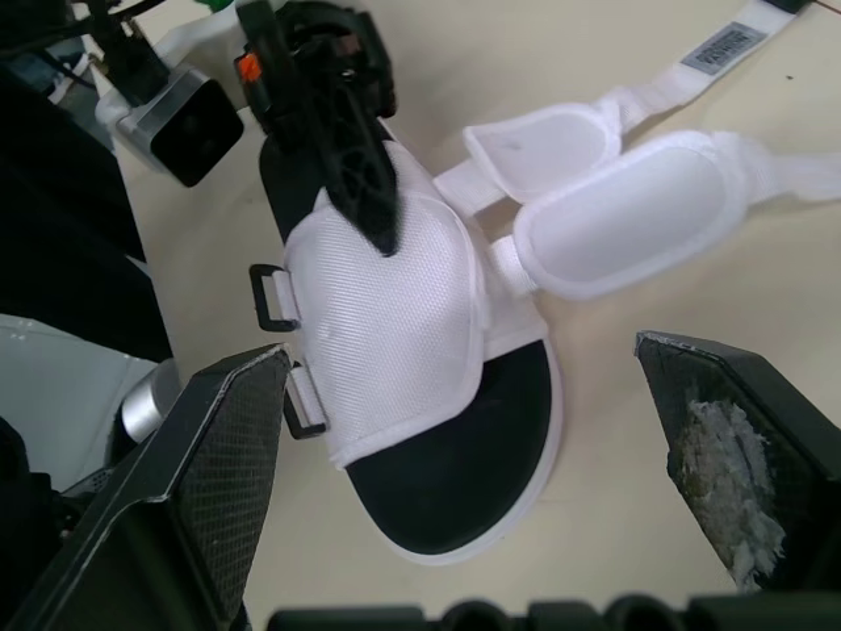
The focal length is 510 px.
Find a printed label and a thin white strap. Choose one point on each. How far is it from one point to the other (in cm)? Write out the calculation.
Printed label: at (737, 38), depth ≈ 25.1 cm
Thin white strap: at (760, 20), depth ≈ 25.2 cm
Gap in the image plane ≈ 1.5 cm
Depth gap = 25.2 - 25.1 = 0.1 cm
Straight-line distance = √(gap in the image plane² + depth gap²) = √(1.5² + 0.1²) = 1.5 cm
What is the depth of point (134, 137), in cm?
21.4
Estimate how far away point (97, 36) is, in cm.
19.1
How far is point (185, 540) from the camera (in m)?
0.06
